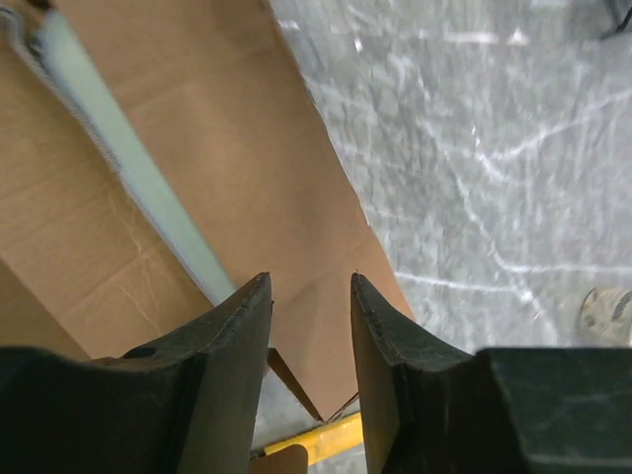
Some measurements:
the cardboard @ (202, 76) lateral side vs the fingertips = left
the cardboard @ (202, 76) ahead of fingertips along the tool axis (mm) = 52
